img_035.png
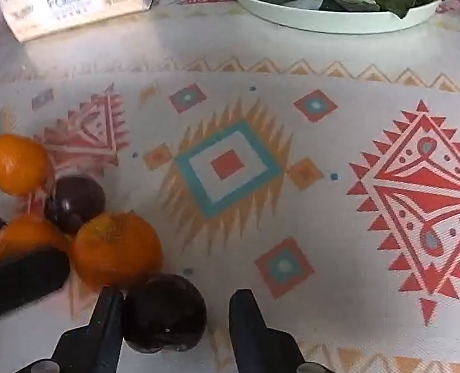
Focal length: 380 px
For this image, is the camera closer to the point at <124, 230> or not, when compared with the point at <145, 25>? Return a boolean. true
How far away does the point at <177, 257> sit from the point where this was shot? The depth is 0.146 m.
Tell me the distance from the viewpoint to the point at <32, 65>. 0.280 m from the camera.
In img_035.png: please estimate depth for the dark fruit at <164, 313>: It's about 0.107 m away.
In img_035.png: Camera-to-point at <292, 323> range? Depth: 0.123 m.
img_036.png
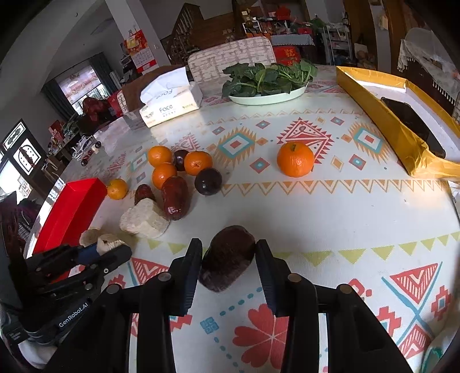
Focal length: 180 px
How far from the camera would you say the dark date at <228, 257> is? The dark date at <228, 257> sits about 0.106 m away.
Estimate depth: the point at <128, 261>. It's about 0.164 m away.
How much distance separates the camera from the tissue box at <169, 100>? It's 0.328 m away.
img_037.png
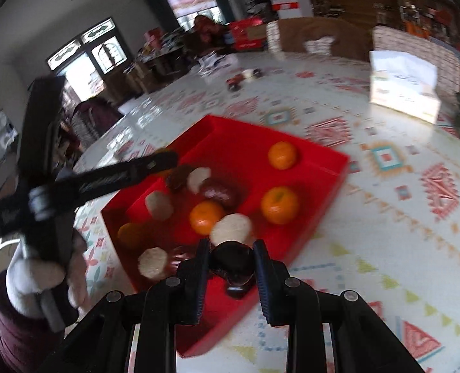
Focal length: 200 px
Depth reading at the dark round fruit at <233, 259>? It's roughly 0.100 m from the lens.
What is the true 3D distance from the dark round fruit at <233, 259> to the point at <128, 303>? They're about 0.058 m apart.
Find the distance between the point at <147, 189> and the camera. I'd say 0.284 m.
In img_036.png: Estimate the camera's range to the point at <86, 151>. The point at <86, 151> sits about 0.599 m away.
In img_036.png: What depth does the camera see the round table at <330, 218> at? I'd say 0.128 m.
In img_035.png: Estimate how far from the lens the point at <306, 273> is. It's roughly 0.134 m from the lens.
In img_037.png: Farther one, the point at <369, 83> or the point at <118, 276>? The point at <369, 83>, I'd say.
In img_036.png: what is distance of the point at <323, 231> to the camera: I'd estimate 0.125 m.
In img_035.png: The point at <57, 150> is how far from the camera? It's roughly 0.201 m from the lens.
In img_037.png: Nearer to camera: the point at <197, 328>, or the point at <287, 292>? Going with the point at <287, 292>.
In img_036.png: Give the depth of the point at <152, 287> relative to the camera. Roughly 0.065 m.
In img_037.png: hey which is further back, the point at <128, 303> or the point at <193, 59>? Probably the point at <193, 59>.
